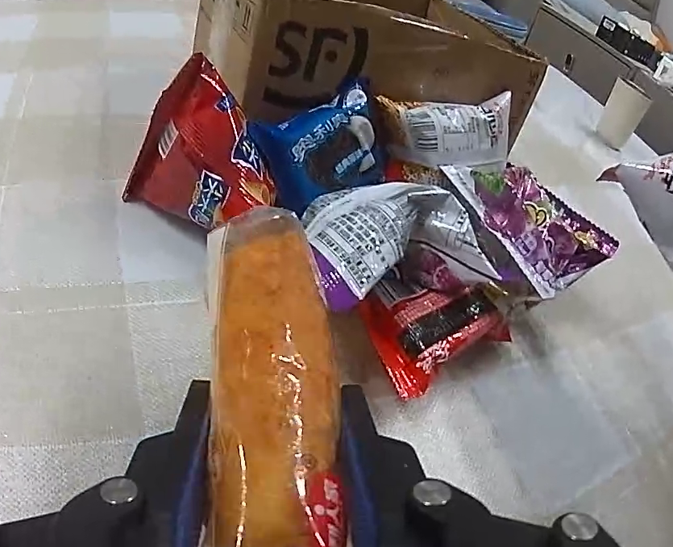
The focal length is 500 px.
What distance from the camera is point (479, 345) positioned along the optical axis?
0.286 m

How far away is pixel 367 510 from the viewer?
3.16 inches

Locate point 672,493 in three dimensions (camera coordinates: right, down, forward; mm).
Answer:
(224, 140, 245)

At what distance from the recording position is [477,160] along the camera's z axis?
12.40 inches

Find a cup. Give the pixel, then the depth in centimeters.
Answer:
[621,112], 99.5 centimeters

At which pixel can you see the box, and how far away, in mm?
(371, 48), 285 mm

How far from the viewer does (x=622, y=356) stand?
0.323 m

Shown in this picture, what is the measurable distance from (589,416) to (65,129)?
41.8cm

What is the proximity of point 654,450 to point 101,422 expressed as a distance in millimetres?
328

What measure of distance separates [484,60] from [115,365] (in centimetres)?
30.8

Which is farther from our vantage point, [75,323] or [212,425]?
[75,323]

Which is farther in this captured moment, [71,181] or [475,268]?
[71,181]

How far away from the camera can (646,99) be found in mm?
953

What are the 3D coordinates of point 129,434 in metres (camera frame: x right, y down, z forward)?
(-0.086, 0.069, 0.188)

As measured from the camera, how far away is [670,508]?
23.6cm

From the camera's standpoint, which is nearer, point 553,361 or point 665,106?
point 553,361

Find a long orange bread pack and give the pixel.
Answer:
[271,346]

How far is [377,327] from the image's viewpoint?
0.807 feet

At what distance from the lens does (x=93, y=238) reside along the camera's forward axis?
0.260 metres
